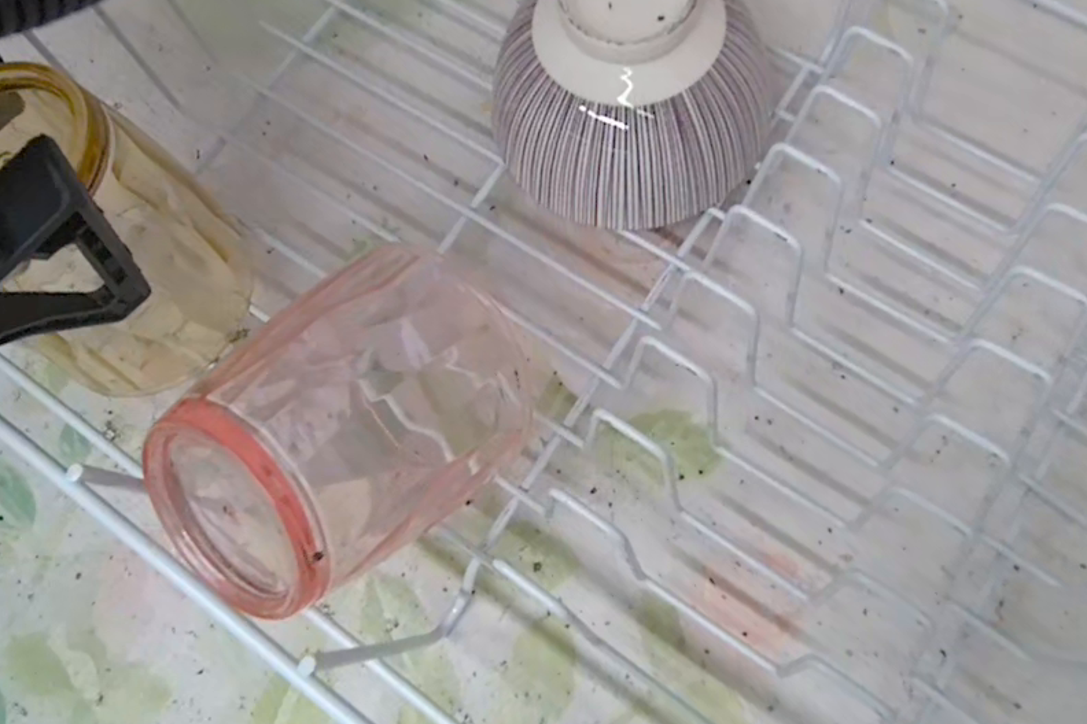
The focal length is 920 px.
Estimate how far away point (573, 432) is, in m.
0.343
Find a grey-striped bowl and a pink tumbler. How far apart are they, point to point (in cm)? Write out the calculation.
Grey-striped bowl: at (632, 102), depth ≈ 32.1 cm
Pink tumbler: at (349, 429), depth ≈ 24.7 cm
Offset in the image plane ≈ 13.0 cm
Depth offset = 32.1 - 24.7 = 7.4 cm
Distance = √(offset in the image plane² + depth offset²) = √(13.0² + 7.4²) = 15.0 cm
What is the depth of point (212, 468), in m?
0.238
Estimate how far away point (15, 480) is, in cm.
36.4
